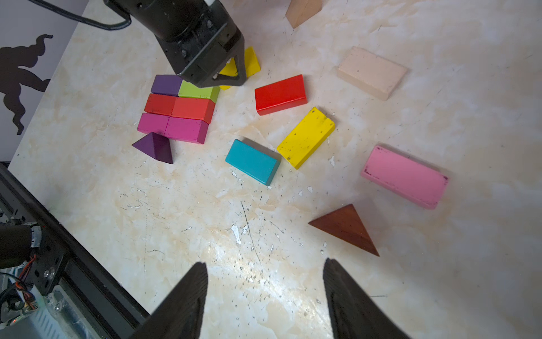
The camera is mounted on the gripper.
<question>Figure out whether pixel (x=257, y=50) or pixel (x=413, y=196) is nearer the camera.</question>
<answer>pixel (x=413, y=196)</answer>
<question>Range to pixel (x=437, y=144), in centimetres? Number only.</question>
<answer>18.0</answer>
<question>How far does pixel (x=301, y=153) lie from the point of view of this shot, in centimetres? Number only.</question>
<answer>20.3</answer>
<question>Estimate the distance from the camera to pixel (x=377, y=297). I need it in centimetres. Number only.</question>
<answer>17.1</answer>
<question>Find the depth of pixel (x=163, y=96). I need it in centimetres. Number only.</question>
<answer>29.5</answer>
